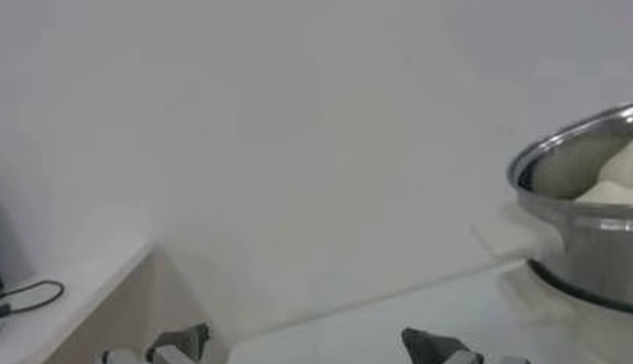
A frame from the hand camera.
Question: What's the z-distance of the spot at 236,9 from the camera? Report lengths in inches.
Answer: It's about 26.9 in away.

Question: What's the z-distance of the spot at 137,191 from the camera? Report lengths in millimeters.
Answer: Estimated at 741 mm.

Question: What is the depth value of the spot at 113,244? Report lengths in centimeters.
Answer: The spot at 113,244 sits about 75.8 cm away.

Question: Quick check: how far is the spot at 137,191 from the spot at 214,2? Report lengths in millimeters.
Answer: 295 mm or so.

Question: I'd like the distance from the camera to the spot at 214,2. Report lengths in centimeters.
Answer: Maybe 68.1 cm.

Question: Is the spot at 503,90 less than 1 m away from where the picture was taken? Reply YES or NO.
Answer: YES.

